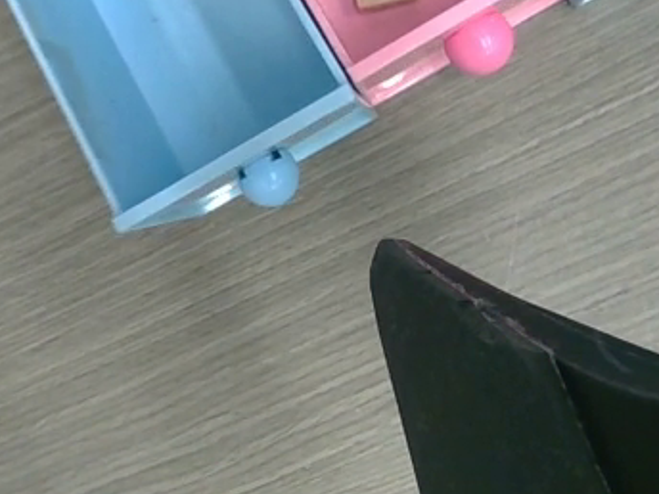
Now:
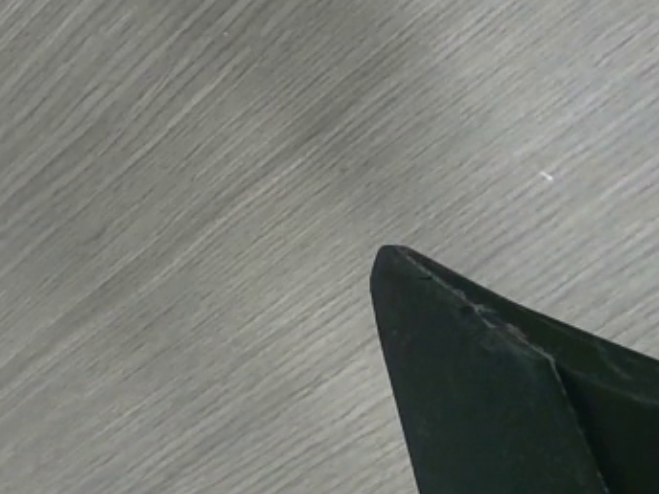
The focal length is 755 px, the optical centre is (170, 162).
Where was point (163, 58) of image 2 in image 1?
[293, 410]
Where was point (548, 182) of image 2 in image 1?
out of view
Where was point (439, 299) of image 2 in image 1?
on the gripper
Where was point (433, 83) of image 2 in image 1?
out of view
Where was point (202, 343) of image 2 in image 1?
out of view
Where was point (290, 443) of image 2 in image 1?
out of view
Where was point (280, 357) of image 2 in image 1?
out of view
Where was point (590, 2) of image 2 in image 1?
out of view
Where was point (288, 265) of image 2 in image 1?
out of view
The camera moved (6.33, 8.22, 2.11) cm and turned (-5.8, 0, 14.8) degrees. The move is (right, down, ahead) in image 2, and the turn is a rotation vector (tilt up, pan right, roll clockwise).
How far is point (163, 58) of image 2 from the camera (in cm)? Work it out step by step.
In image 1: (293, 410)
Lens distortion: small
Without the rotation = (293, 410) rotated by (5.8, 0, -14.8) degrees = (338, 290)
Parallax in y = 290 − 58 = 232 px
Pixels from centre = 290 − 162 = 128 px
Depth = (focal length × move down − pixels from centre × move ahead) ÷ parallax = (755 × 8.22 − 128 × 2.11) ÷ 232 = (6206.1 − 270.08) ÷ 232 = 5936.02 ÷ 232 = 25.6 cm
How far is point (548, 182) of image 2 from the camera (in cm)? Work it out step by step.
In image 1: out of view, so can't triangulate
Depth by eye ≈ 22.6 cm
